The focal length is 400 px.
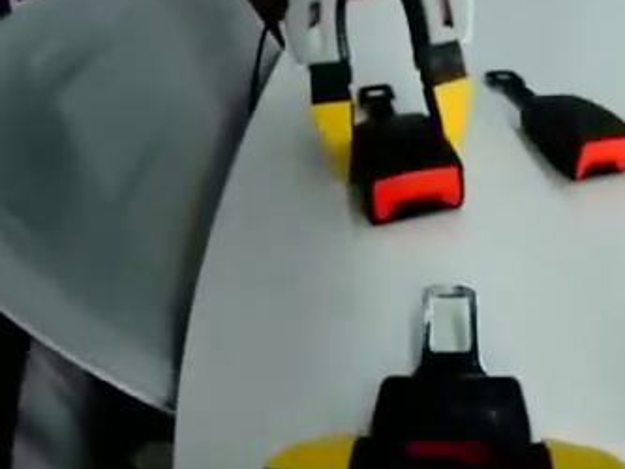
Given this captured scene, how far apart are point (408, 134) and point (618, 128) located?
12.3cm

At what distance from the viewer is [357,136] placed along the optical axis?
0.724 ft

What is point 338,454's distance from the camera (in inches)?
3.64

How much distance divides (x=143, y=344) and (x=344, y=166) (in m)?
0.141

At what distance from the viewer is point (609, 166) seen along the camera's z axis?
0.177 metres

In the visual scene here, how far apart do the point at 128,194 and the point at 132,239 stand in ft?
0.087

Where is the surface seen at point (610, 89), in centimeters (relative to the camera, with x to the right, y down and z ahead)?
(25.0, -14.0, 26.2)

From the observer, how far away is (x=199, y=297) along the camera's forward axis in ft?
0.636

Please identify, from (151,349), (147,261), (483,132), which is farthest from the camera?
(483,132)

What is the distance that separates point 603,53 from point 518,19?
0.143m

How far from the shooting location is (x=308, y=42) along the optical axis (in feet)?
0.618

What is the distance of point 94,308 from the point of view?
0.517ft

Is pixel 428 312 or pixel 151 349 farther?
pixel 151 349

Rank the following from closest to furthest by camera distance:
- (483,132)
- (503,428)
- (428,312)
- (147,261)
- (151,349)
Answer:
(503,428) < (428,312) < (151,349) < (147,261) < (483,132)

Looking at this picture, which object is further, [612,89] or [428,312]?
[612,89]

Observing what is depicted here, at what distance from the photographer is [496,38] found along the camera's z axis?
1.236ft

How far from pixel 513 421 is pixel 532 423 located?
2.5cm

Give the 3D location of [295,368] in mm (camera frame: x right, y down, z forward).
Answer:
(-9, 53, 154)

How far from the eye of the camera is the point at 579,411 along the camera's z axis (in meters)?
0.107

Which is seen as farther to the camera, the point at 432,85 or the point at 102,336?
the point at 432,85

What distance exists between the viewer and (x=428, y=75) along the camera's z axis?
0.635 ft

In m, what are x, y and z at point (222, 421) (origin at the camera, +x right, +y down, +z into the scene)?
(-0.040, 0.072, 0.145)
